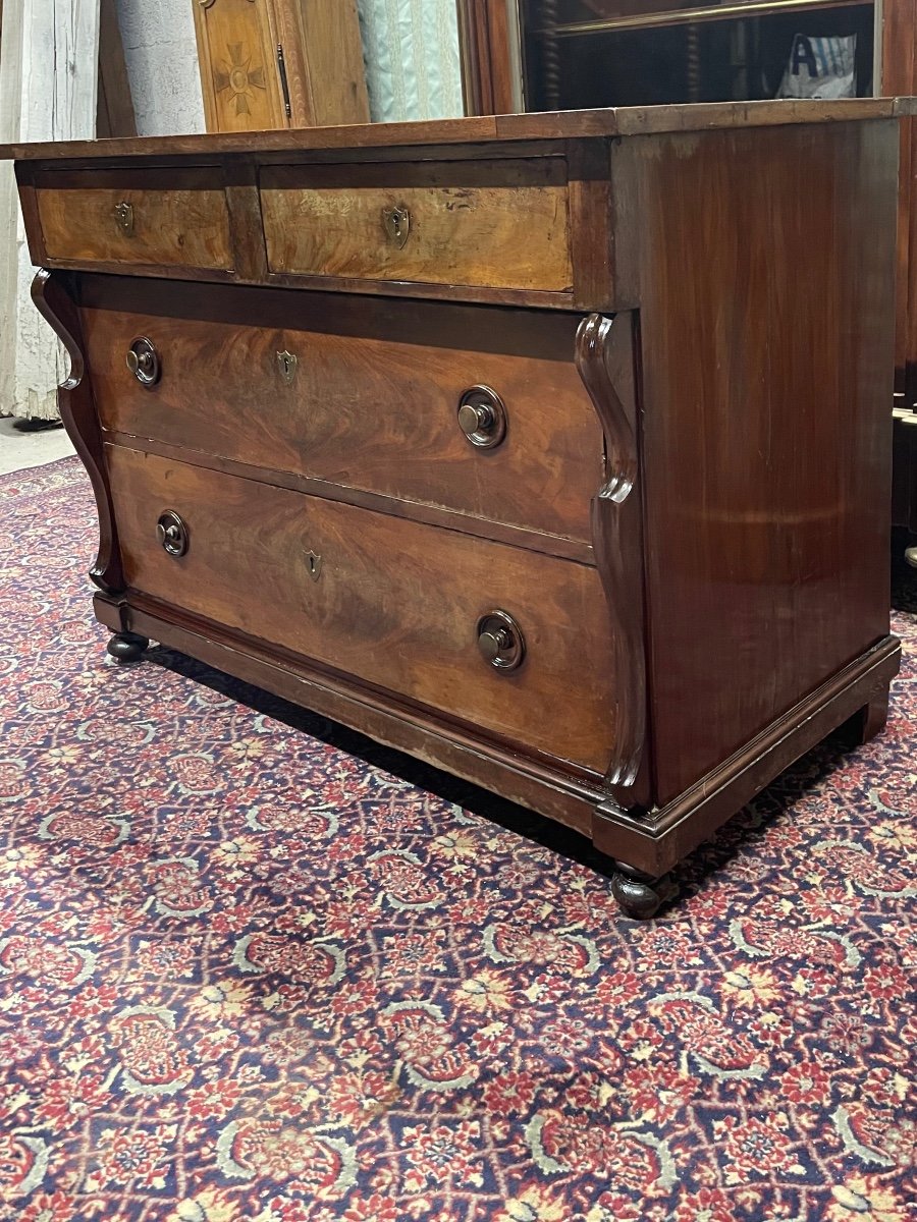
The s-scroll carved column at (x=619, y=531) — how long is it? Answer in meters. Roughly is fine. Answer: 0.55 meters.
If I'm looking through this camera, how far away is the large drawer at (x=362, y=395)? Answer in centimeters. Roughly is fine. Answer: 247 centimeters.
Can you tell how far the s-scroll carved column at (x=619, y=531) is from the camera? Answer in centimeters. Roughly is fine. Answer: 218 centimeters.
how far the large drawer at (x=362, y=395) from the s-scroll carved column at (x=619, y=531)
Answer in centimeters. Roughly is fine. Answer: 47 centimeters.
